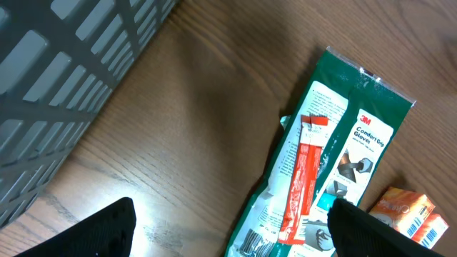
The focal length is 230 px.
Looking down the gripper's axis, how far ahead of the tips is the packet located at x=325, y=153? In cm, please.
16.1 centimeters
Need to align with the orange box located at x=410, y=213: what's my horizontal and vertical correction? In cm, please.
Right 22.2 centimeters, down 14.5 centimeters
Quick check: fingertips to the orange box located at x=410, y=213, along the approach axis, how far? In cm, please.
13.7 centimeters
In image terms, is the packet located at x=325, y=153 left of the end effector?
No
